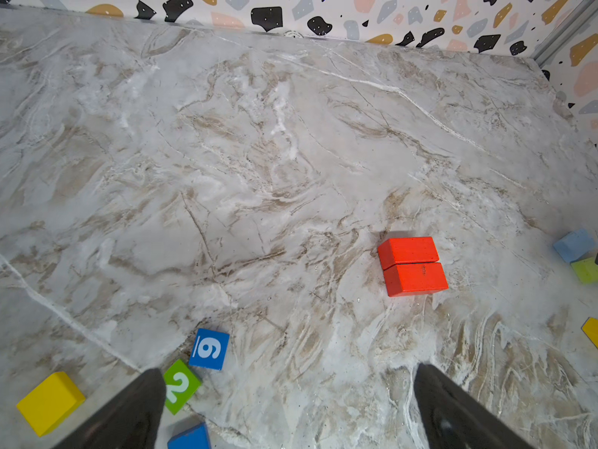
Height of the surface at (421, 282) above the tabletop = 3.0 cm.
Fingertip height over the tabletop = 17.4 cm.
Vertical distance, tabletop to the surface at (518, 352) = 0.0 cm.
